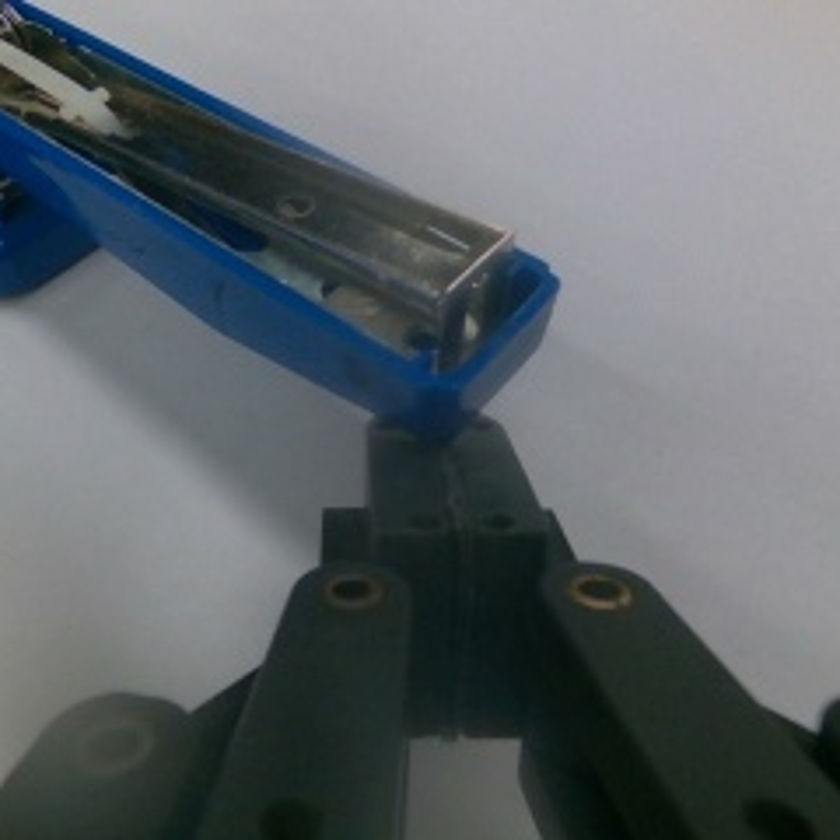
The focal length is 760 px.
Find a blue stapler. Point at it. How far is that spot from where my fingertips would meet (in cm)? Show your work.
Where the fingertips would meet: pixel (418, 477), depth ~ 11.2 cm
Blue stapler: pixel (1, 141), depth ~ 11.5 cm
Forward = object depth - fingertip depth = 11.5 - 11.2 = 0.3 cm
Right of the fingertips ~ -6.3 cm
Down from the fingertips ~ -5.1 cm
Straight-line distance = sqrt(forward**2 + right**2 + down**2) = sqrt(0.3**2 + (-6.3)**2 + (-5.1)**2) = 8.1 cm
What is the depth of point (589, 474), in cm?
12.8
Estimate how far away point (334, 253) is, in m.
0.08
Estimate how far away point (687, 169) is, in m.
0.17
